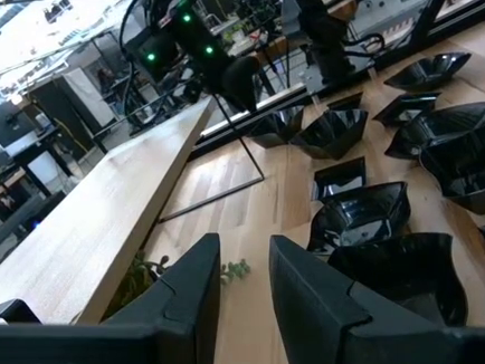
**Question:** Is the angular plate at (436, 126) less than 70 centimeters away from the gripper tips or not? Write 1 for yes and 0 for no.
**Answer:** 1

